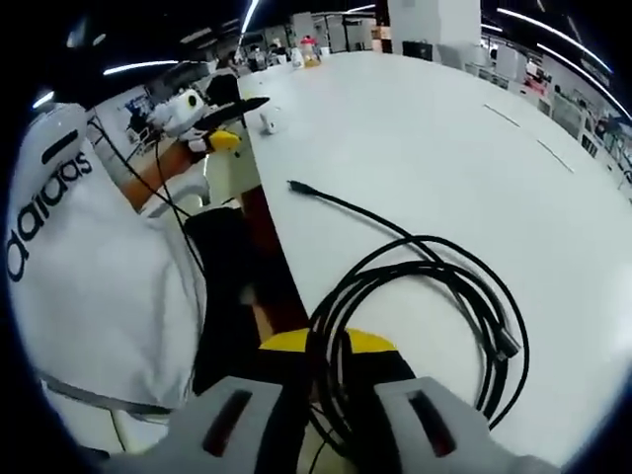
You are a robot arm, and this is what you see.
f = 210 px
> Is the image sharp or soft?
Somewhat soft and blurry
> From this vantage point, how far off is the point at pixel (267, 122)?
29.3 centimeters.
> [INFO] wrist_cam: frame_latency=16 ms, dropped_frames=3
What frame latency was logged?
16 ms
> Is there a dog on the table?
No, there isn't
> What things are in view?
A coiled black cable, a white table, a white Adidas item, gripper jaws, another gripper device and an office background.
